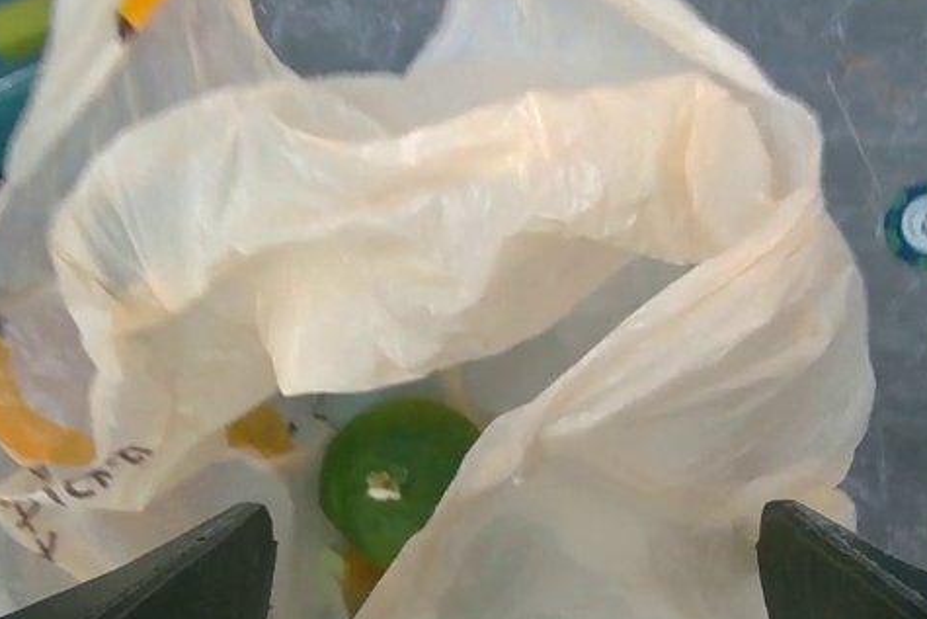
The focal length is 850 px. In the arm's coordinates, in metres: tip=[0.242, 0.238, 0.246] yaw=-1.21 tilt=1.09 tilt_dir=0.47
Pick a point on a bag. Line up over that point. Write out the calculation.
Bag: pixel (512, 229)
Spot straight below the gripper: (518, 520)
Error right in the picture: about -0.003 m
Error up in the picture: about 0.060 m
Picture right, in the arm's axes = (cos(yaw), sin(yaw)) = (cos(-1.21), sin(-1.21)) = (0.353, -0.936)
Picture up, in the arm's axes = (-sin(yaw), cos(yaw)) = (0.936, 0.353)
Move = error right * picture right + error up * picture up = -0.003 * (0.353, -0.936) + 0.060 * (0.936, 0.353) = (0.055, 0.024) m
Goal = tip + move = (0.242, 0.238) + (0.055, 0.024) = (0.297, 0.262) m
Distance to move = sqrt(0.055^2 + 0.024^2) = 0.060 m
Lined up already (within 0.02 m)? 0.060 >= 0.02, so no
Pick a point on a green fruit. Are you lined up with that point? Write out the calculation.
Green fruit: pixel (391, 459)
Spot straight below the gripper: (518, 520)
Error right in the picture: about -0.089 m
Error up in the picture: about 0.040 m
Picture right, in the arm's axes = (cos(yaw), sin(yaw)) = (cos(-1.21), sin(-1.21)) = (0.353, -0.936)
Picture up, in the arm's axes = (-sin(yaw), cos(yaw)) = (0.936, 0.353)
Move = error right * picture right + error up * picture up = -0.089 * (0.353, -0.936) + 0.040 * (0.936, 0.353) = (0.006, 0.097) m
Goal = tip + move = (0.242, 0.238) + (0.006, 0.097) = (0.248, 0.335) m
Distance to move = sqrt(0.006^2 + 0.097^2) = 0.097 m
Lined up (within 0.02 m)? 0.097 >= 0.02, so no
